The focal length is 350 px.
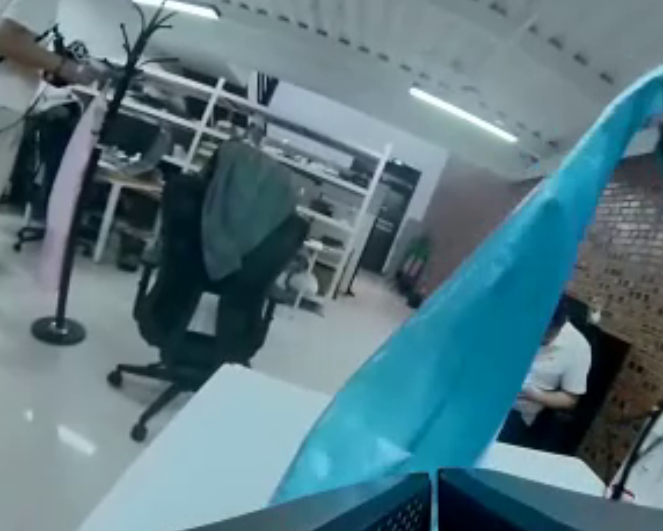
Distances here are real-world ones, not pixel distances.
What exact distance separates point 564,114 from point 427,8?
67.43 inches

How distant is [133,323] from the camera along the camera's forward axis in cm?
224.5

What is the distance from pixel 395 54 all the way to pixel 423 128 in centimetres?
98.6

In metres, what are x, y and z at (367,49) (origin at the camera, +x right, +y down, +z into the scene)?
(0.305, -2.392, 3.587)

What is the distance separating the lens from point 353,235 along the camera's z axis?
12.127 feet

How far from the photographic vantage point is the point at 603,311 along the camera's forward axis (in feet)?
6.106

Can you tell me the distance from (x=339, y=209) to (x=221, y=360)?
281.5 centimetres

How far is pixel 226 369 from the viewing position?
1.989ft

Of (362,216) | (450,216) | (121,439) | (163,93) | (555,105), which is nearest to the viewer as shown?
(121,439)

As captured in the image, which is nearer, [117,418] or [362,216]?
[117,418]

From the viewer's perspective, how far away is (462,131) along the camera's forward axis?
12.941 ft

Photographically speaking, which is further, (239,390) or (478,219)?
(478,219)

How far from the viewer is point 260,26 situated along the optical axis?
3.714 m

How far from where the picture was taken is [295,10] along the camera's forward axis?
3.359m

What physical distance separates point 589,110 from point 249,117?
11.589 ft

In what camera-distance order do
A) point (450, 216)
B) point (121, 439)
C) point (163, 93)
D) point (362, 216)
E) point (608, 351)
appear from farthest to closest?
point (450, 216)
point (163, 93)
point (362, 216)
point (608, 351)
point (121, 439)

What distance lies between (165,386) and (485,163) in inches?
159.31

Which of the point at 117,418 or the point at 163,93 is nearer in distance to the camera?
the point at 117,418

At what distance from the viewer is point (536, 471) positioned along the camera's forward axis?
53.9 centimetres

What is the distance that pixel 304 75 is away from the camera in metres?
4.182

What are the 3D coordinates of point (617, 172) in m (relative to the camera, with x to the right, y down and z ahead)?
(2.231, -0.797, 2.167)

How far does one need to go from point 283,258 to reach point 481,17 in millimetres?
2254

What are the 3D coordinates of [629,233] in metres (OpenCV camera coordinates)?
(2.012, -0.258, 1.853)
